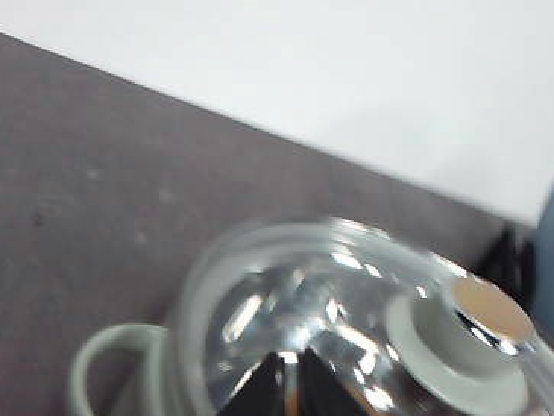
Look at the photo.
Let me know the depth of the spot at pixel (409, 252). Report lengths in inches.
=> 16.4 inches
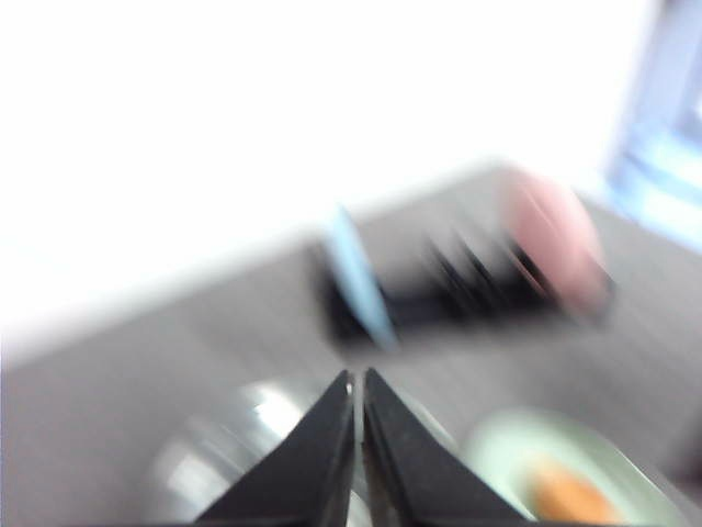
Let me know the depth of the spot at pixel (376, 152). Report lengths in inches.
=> 37.5 inches
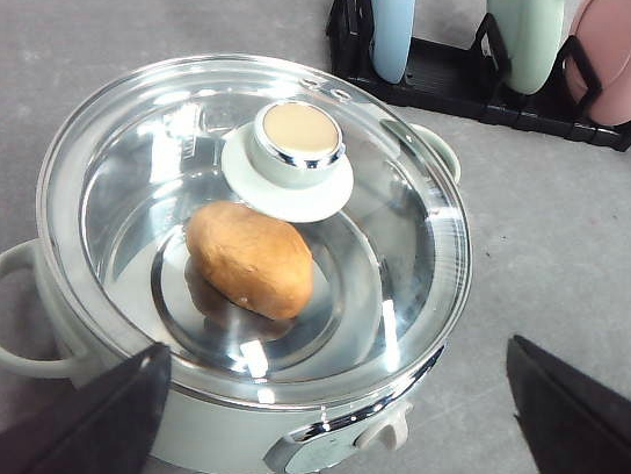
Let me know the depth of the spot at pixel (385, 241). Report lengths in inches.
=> 15.8 inches
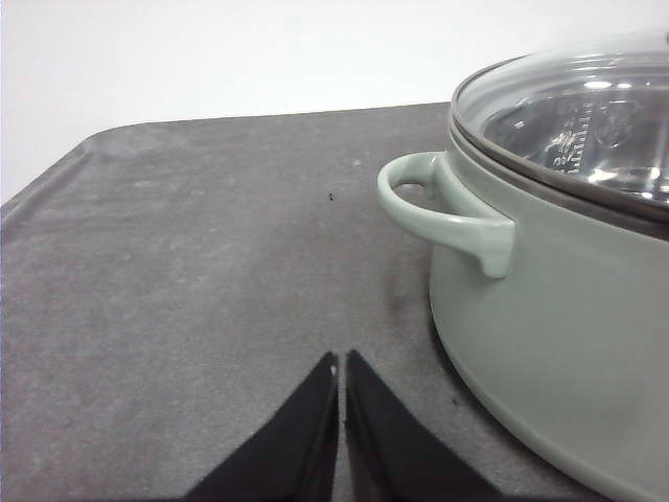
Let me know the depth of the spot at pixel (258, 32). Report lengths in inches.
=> 26.2 inches
